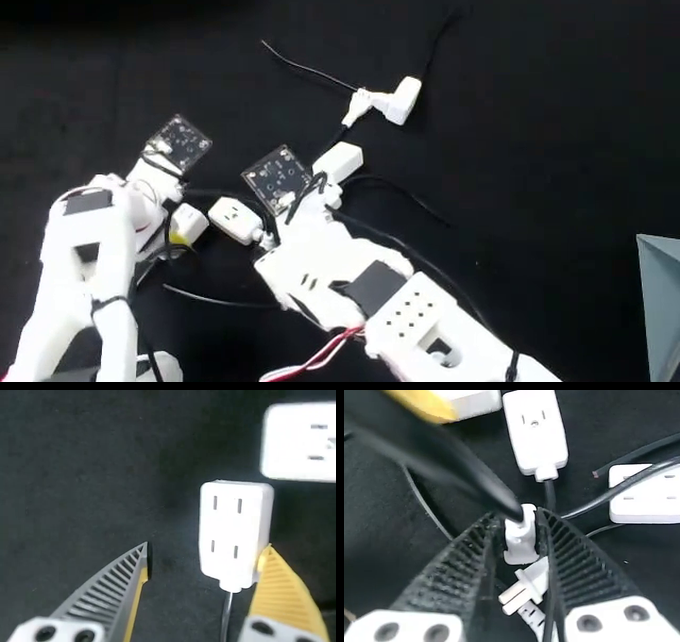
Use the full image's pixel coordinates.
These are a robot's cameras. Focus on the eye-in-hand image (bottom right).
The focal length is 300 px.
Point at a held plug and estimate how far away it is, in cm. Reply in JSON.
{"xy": [520, 537], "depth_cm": 12.5}
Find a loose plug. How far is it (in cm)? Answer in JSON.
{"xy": [527, 584], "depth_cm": 15.8}
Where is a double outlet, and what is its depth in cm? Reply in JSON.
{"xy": [662, 494], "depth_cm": 15.5}
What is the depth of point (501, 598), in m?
0.16
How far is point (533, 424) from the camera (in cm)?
16.5
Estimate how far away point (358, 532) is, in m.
0.18
